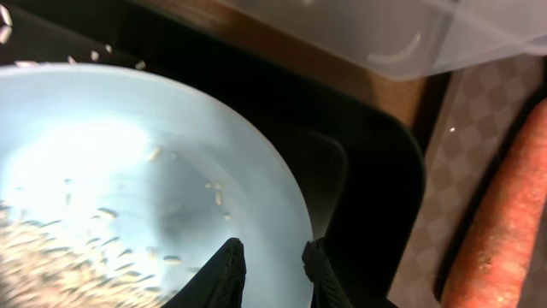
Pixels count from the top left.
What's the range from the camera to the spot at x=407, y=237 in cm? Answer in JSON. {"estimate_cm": 10.0}
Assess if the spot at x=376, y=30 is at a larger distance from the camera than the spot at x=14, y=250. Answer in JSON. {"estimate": true}
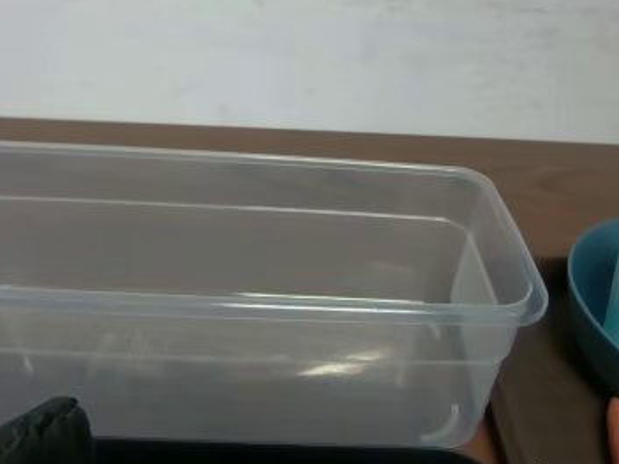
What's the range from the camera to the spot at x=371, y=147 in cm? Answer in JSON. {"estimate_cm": 59.0}
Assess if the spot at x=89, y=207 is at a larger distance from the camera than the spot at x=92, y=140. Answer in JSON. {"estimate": false}
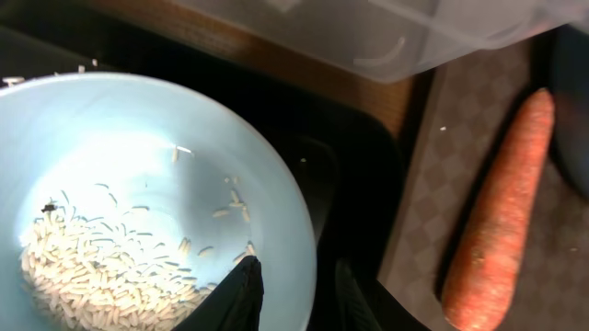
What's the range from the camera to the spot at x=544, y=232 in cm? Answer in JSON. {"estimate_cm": 17.7}
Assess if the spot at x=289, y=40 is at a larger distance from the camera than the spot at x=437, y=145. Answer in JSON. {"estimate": false}
